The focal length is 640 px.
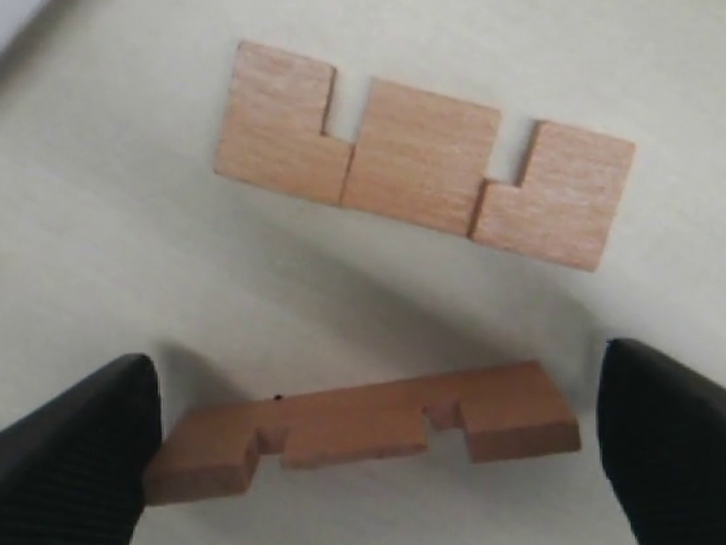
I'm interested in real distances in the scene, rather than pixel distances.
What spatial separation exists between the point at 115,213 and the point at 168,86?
27 mm

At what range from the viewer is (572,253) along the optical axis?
0.122 metres

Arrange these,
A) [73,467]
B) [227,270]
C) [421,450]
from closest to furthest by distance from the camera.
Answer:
[73,467] → [421,450] → [227,270]

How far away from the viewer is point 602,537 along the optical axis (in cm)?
13.7

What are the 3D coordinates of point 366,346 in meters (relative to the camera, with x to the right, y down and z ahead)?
(0.001, 0.015, 0.131)

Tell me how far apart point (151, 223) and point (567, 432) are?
0.085 metres

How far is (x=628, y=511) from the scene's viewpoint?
0.339 feet

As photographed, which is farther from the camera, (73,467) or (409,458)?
(409,458)

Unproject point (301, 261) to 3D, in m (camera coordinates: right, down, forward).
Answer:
(-0.012, -0.002, 0.127)

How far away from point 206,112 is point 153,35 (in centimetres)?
1.7

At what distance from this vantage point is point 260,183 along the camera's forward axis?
121mm

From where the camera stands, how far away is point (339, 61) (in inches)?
4.72

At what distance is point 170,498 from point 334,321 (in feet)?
0.143

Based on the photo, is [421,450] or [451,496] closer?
[421,450]

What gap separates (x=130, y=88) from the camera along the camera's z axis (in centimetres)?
12.2

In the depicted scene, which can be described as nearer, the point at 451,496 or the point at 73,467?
the point at 73,467

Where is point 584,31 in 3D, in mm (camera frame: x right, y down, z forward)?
(41, -44, 117)

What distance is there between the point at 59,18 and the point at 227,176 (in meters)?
0.043

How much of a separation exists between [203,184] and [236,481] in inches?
2.18

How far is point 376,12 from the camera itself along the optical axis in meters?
0.118

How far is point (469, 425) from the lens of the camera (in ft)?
0.356

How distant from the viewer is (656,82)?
119 mm

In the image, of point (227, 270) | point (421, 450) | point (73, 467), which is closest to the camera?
point (73, 467)
